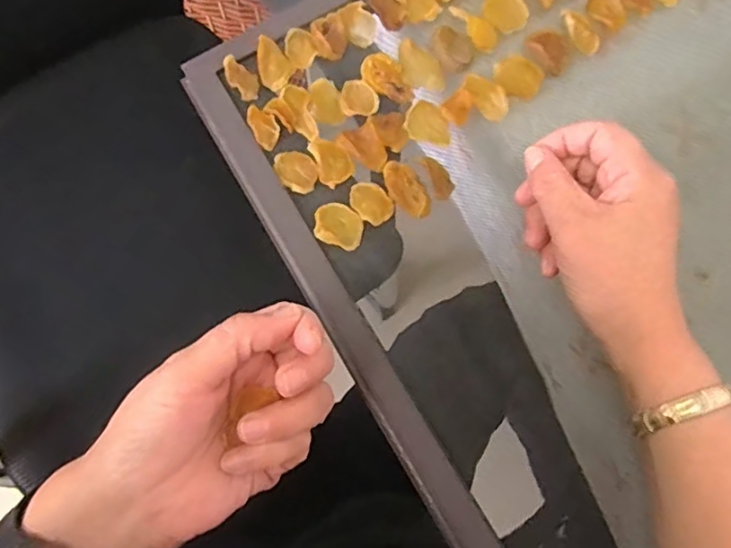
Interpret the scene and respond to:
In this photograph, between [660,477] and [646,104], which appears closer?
[660,477]

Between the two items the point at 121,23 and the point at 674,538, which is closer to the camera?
the point at 674,538

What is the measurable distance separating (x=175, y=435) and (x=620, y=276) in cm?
22.0

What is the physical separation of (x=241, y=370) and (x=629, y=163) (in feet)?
0.72

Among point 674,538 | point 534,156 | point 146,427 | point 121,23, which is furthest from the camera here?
point 121,23

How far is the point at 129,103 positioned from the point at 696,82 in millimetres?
663

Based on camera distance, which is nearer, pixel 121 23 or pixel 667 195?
pixel 667 195

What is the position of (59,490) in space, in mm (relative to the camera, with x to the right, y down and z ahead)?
(-135, 95, 266)

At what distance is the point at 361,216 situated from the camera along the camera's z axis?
14.17 inches

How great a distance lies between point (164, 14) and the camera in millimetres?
774

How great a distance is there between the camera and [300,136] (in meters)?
0.38

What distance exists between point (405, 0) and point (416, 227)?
755mm

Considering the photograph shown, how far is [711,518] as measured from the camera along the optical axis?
0.26 m

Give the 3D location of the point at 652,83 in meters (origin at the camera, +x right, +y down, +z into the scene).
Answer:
(0.189, -0.126, 0.398)

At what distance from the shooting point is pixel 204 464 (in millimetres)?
269

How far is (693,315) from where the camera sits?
0.34 meters

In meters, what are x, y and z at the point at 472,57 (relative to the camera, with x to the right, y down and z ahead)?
(0.070, -0.141, 0.394)

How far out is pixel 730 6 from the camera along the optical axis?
419 mm

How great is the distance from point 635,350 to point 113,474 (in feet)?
0.80

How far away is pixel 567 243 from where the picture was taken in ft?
1.01

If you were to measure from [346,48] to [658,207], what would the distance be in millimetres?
217

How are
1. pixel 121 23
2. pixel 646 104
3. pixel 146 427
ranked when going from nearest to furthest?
pixel 146 427, pixel 646 104, pixel 121 23

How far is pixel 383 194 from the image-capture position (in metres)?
0.37
